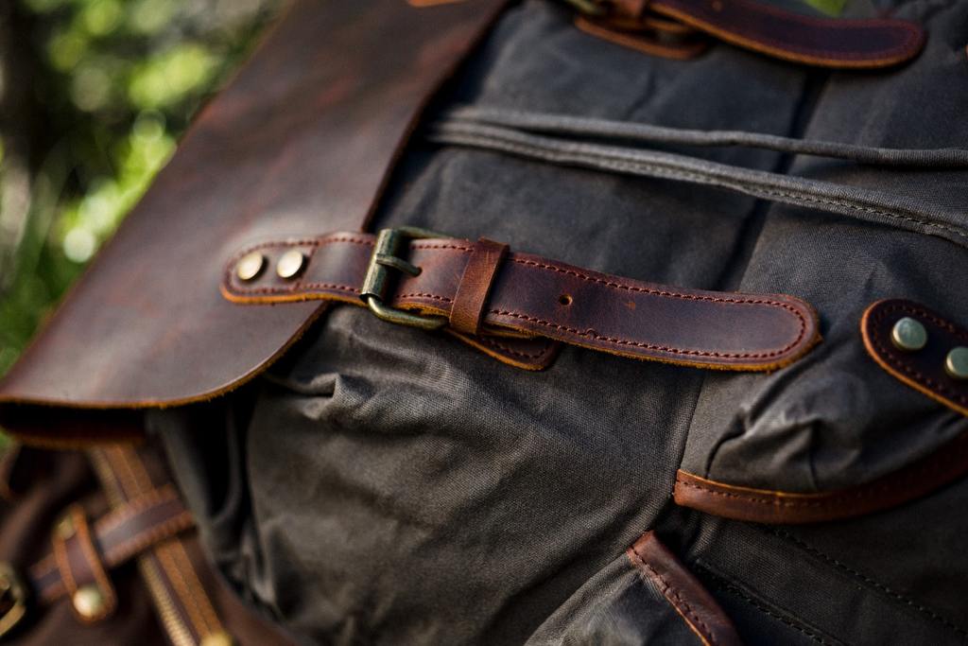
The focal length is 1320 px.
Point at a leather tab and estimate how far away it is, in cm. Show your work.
Pixel: (476, 286)
Edge pixels: (459, 331), (492, 240)
Size in pixels = √((492 − 459)² + (331 − 240)²) = 97 px
True size ≈ 3.3 cm
Depth = focal length × true size ÷ size in pixels = 1320 × 3.3 ÷ 97 = 44.9 cm
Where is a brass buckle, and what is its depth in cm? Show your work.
Pixel: (382, 272)
Edge pixels: (391, 229), (399, 323)
Size in pixels = √((399 − 391)² + (323 − 229)²) = 94 px
True size ≈ 3.4 cm
Depth = focal length × true size ÷ size in pixels = 1320 × 3.4 ÷ 94 = 47.7 cm
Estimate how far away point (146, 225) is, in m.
0.551
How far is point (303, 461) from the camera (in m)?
0.498
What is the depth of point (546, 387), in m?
0.455
